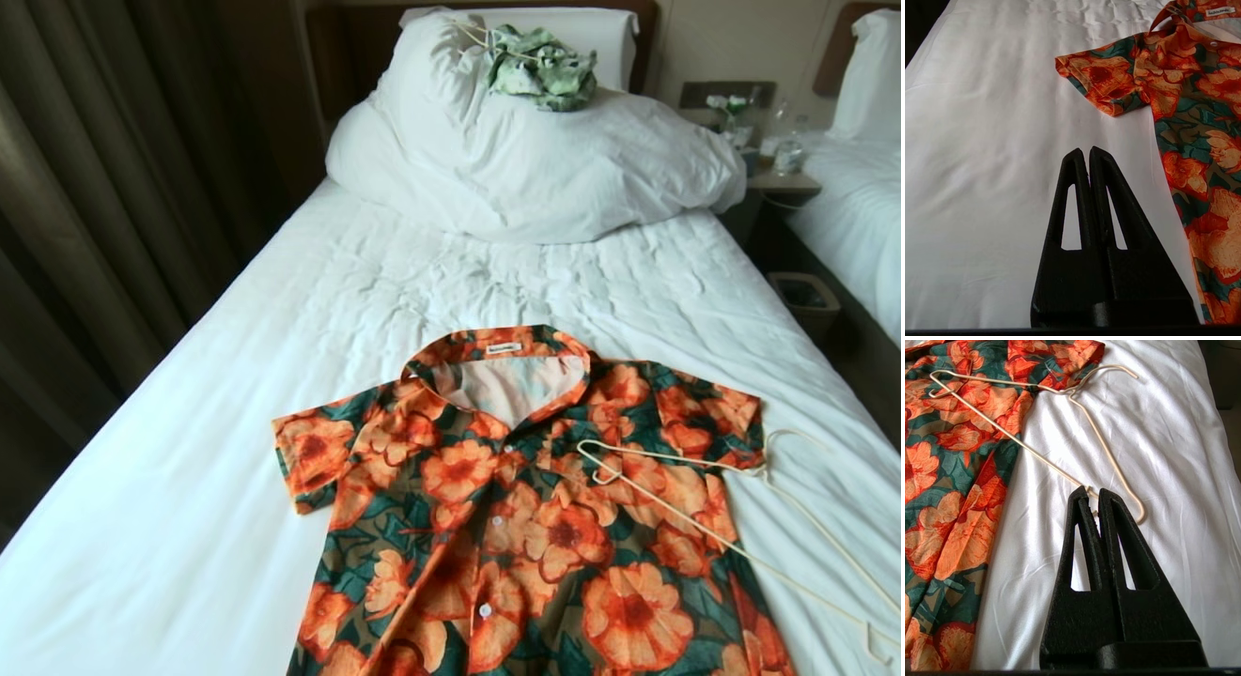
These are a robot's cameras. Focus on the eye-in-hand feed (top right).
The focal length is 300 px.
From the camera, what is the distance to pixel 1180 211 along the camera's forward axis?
12.51 inches

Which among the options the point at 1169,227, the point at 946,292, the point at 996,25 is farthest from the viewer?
the point at 996,25

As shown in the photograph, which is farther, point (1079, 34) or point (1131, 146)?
point (1079, 34)

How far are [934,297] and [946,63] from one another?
381 mm

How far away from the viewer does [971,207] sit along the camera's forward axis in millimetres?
303

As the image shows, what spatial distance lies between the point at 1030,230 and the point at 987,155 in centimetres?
11.4

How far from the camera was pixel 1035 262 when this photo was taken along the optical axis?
27.5 cm

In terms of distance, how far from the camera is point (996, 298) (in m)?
0.248

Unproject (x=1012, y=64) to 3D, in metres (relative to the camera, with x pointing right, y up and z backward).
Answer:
(-0.105, 0.178, -0.512)

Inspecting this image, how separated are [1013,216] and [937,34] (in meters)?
0.434

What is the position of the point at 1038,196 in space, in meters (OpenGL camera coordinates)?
(-0.038, -0.031, -0.325)

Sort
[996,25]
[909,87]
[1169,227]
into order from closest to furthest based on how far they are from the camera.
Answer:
[1169,227] → [909,87] → [996,25]

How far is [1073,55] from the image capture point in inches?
20.83

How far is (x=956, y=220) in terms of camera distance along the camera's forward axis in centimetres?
29.1

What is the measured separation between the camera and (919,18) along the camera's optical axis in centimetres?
146.1

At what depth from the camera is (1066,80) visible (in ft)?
1.635

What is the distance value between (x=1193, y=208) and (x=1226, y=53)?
37.2 centimetres

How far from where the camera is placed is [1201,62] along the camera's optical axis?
0.533 m

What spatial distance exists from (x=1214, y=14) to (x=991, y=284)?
2.225ft

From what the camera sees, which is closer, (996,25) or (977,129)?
(977,129)

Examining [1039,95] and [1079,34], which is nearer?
[1039,95]

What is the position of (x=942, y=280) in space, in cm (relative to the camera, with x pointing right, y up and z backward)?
(-11.3, -9.7, -25.1)

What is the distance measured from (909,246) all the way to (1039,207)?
12.8cm
